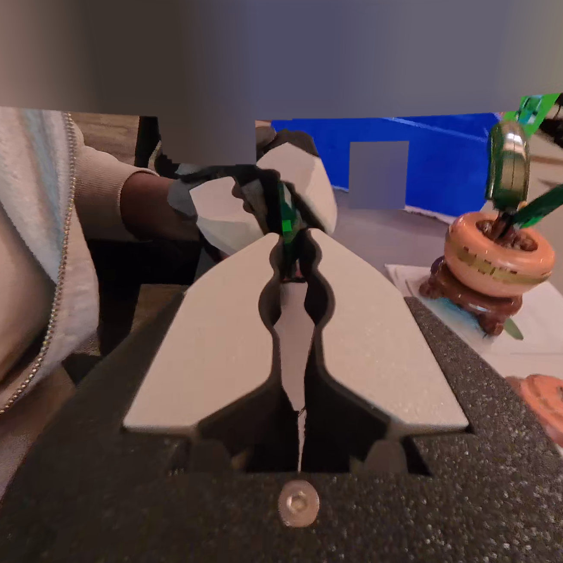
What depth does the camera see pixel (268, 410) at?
7.3 cm.
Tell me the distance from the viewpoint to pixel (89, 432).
6.5 cm.
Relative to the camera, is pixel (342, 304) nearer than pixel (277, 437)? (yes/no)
Yes.
